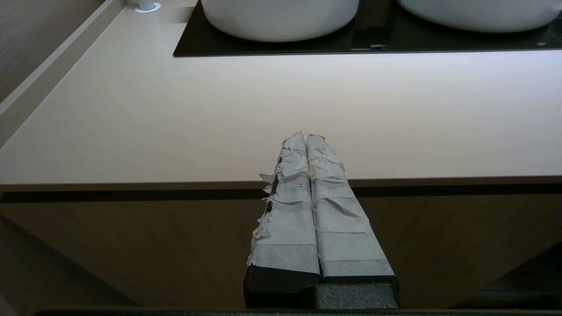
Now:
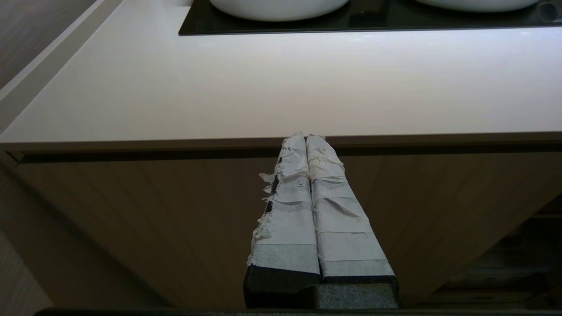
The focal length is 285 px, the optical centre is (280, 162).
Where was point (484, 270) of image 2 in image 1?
[490, 292]
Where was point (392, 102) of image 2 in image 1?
[399, 137]
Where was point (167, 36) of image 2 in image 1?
[162, 58]
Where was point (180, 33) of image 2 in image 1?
[175, 54]
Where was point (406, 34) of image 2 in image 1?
[413, 57]
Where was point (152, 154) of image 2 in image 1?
[142, 194]
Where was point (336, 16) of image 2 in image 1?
[340, 35]
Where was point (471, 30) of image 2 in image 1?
[481, 52]
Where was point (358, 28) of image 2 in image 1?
[363, 49]
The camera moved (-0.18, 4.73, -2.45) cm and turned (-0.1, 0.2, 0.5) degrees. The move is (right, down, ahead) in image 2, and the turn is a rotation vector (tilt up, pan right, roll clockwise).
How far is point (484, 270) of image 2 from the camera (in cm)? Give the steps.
Match in image 1: (490, 292)
Lens distortion: small
Corrected for the turn = (490, 292) rotated by (0.1, -0.2, -0.5) degrees = (489, 289)
Shift in y = 289 - 270 = 19 px
Pixels from centre = 289 - 162 = 127 px
Depth = (focal length · move down - pixels from centre · move ahead) / shift = (285 · 4.73 - 127 · (-2.45)) / 19 = (1348.05 - (-311.15)) / 19 = 1659.2 / 19 = 87.3 cm
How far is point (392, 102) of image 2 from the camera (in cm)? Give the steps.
Match in image 1: (399, 137)
Lens distortion: small
Corrected for the turn = (399, 137) rotated by (0.1, -0.2, -0.5) degrees = (398, 136)
Shift in y = 136 - 102 = 34 px
Pixels from centre = 136 - 162 = -26 px
Depth = (focal length · move down - pixels from centre · move ahead) / shift = (285 · 4.73 - (-26) · (-2.45)) / 34 = (1348.05 - 63.7) / 34 = 1284.35 / 34 = 37.8 cm
